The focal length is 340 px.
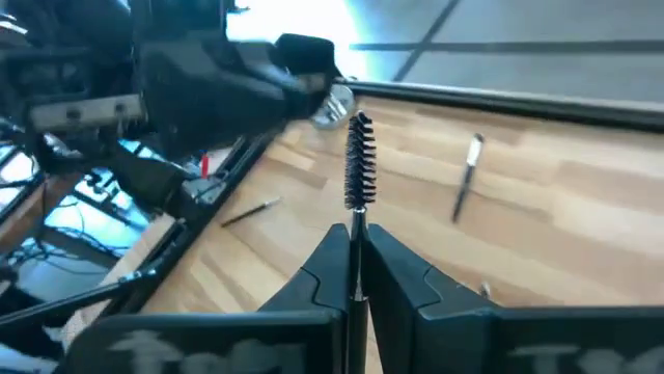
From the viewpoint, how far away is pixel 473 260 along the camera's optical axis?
38.2cm

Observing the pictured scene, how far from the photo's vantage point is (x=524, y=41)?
1.692 m

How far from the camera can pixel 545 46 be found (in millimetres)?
1609

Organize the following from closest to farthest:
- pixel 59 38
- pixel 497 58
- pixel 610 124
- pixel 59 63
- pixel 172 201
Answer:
pixel 59 63 → pixel 59 38 → pixel 610 124 → pixel 172 201 → pixel 497 58

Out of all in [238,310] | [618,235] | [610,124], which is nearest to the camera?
[618,235]

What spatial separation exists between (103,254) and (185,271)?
1228 mm

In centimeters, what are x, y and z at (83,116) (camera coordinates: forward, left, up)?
(16.1, 11.9, 3.3)

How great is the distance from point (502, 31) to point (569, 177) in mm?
1768

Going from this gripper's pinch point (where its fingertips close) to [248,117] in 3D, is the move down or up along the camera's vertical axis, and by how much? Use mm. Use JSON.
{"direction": "up", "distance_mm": 49}

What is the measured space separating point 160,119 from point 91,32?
9.8 cm

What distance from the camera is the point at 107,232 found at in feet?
7.618

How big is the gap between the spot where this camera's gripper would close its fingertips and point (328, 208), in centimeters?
42.6

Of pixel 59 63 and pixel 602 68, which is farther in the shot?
pixel 602 68

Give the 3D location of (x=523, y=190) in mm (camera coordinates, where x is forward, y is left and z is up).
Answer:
(398, -229, -7)

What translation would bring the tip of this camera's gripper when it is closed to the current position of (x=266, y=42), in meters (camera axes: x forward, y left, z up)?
(0.089, 0.048, 0.102)

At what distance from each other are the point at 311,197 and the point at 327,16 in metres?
2.860

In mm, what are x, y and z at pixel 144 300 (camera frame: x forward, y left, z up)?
(626, 345, -216)

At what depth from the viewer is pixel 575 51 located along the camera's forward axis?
151.2 cm

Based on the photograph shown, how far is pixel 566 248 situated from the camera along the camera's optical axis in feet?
1.124

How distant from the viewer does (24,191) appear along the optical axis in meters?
1.385

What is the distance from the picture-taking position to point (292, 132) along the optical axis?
0.702 m

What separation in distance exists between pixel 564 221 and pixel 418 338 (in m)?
0.380

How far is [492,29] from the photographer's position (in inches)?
73.04

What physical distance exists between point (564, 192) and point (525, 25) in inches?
70.10

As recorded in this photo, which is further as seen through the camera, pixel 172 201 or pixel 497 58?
pixel 497 58

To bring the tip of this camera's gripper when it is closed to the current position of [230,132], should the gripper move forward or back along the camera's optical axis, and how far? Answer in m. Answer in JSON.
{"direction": "forward", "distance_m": 0.055}

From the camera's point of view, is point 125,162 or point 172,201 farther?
point 172,201
